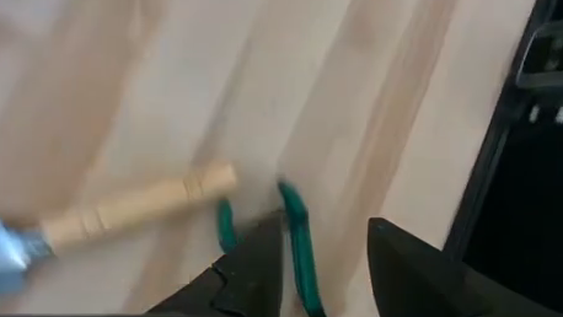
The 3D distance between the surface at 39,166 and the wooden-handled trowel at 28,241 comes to 3.5 cm.
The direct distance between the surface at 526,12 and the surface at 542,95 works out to 8.2 cm.
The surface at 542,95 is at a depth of 26.8 cm.
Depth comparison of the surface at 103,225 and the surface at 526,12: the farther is the surface at 526,12.
